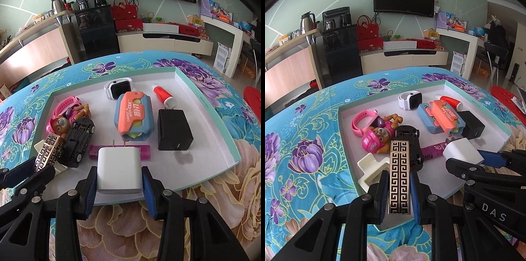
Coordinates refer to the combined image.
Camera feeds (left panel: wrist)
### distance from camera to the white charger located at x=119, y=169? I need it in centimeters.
10.4 centimeters

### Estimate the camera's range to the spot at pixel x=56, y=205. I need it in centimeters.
6.0 centimeters

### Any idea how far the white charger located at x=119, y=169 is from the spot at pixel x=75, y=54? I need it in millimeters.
1187 millimeters

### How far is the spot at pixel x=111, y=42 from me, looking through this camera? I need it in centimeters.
97.8 centimeters

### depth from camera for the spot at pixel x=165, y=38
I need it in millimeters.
1045 millimeters

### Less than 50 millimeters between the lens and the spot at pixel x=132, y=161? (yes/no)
No

